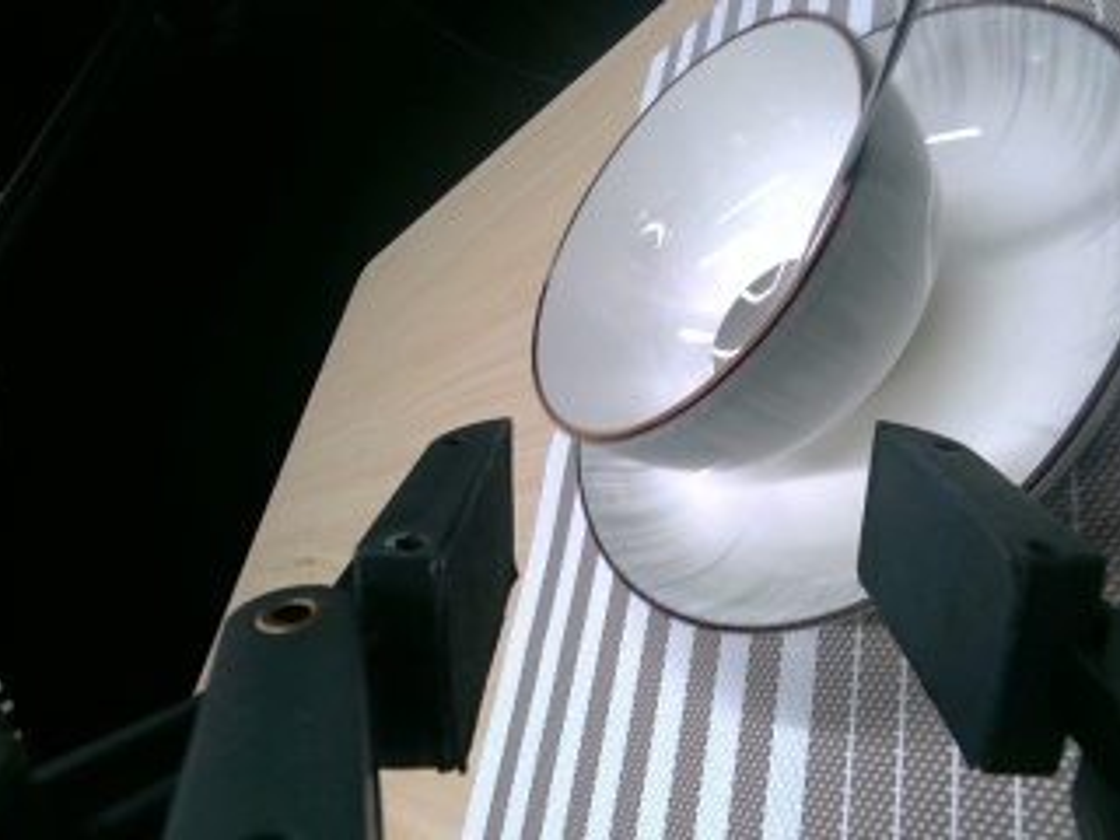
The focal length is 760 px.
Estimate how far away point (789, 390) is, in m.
0.16
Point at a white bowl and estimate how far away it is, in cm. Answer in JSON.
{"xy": [736, 288], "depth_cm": 23.6}
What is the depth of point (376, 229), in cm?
152.1
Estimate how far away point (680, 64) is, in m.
0.41
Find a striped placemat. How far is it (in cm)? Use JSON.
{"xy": [673, 729], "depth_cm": 22.2}
